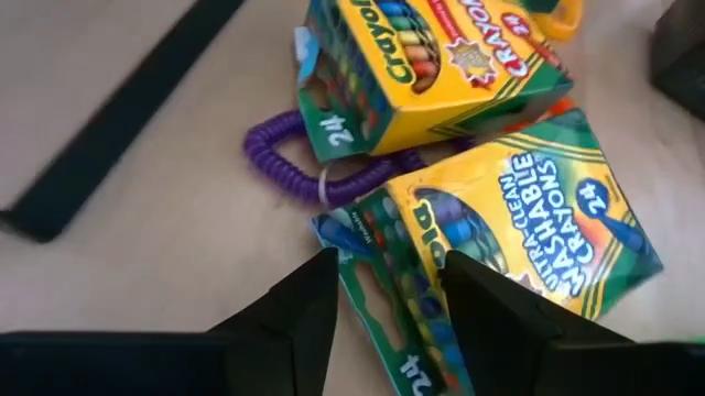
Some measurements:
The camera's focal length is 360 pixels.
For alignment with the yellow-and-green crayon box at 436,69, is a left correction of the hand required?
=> no
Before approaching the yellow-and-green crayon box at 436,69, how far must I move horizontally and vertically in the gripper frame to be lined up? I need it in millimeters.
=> 20 mm to the right, 56 mm up
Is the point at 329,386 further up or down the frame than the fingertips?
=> down
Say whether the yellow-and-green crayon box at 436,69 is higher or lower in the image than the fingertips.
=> higher
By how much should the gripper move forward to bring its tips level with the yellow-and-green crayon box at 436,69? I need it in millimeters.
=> 44 mm
